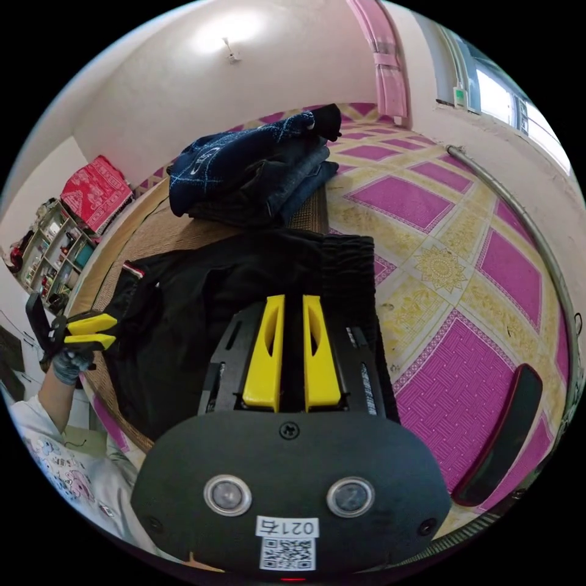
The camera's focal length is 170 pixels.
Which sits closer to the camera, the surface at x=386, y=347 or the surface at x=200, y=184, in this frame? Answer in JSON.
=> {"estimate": "surface at x=386, y=347"}
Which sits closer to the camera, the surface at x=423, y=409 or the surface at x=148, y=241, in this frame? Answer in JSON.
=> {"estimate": "surface at x=423, y=409"}
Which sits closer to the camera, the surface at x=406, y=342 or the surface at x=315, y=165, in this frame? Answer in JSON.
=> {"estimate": "surface at x=406, y=342"}
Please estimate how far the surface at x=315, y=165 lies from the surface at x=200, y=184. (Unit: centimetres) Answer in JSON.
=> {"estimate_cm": 23.0}
